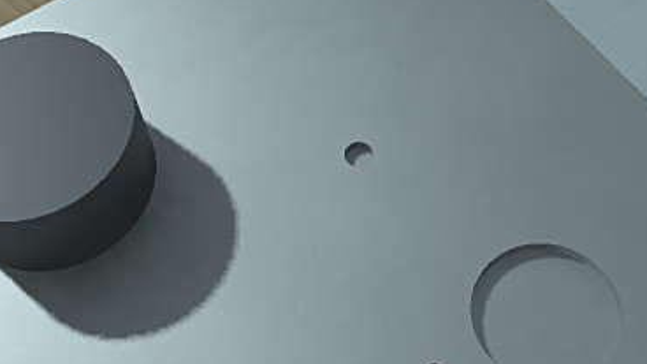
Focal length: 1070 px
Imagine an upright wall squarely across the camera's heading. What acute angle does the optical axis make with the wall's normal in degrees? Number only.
62
